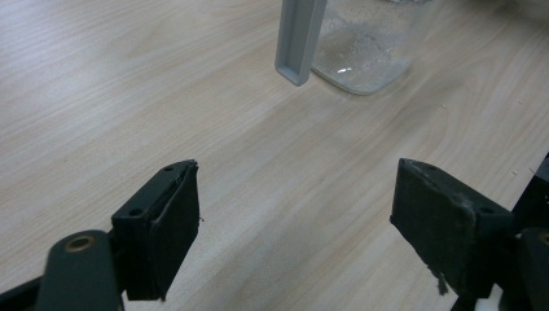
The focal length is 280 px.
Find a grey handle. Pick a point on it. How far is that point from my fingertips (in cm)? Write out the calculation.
Where the fingertips would meet: pixel (298, 174), depth ≈ 11.4 cm
Grey handle: pixel (302, 16), depth ≈ 14.0 cm
Forward = object depth − fingertip depth = 14.0 − 11.4 = 2.6 cm
Right of the fingertips ≈ 0.4 cm
Down from the fingertips ≈ -7.7 cm
Straight-line distance = √(forward² + right² + down²) = √(2.6² + 0.4² + (-7.7)²) = 8.1 cm
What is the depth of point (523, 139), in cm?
18.0
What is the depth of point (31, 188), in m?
0.15
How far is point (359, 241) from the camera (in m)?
0.14
